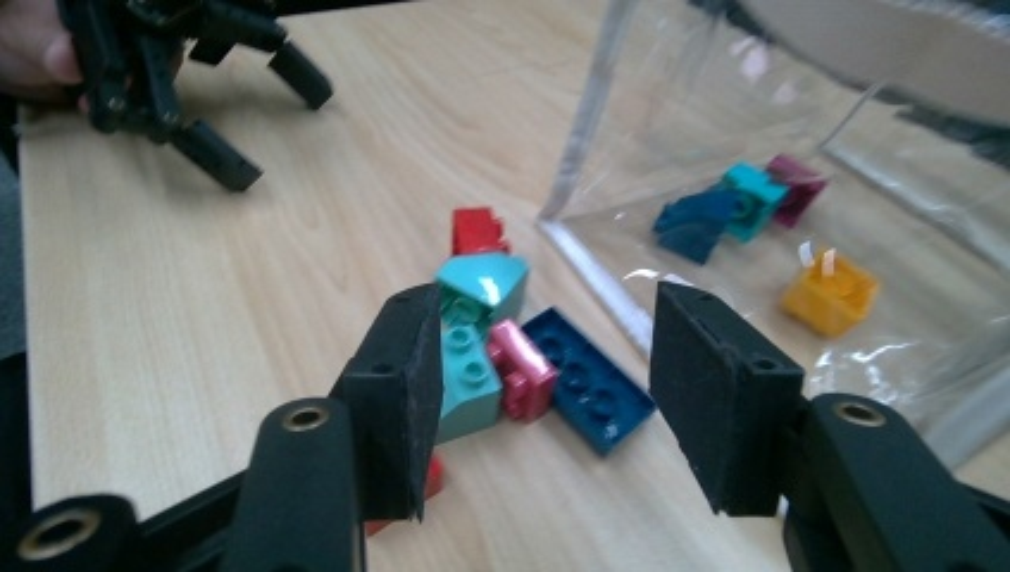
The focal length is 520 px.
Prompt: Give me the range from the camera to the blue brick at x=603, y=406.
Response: ~211 millimetres

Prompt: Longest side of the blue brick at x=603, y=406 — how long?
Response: ~63 millimetres

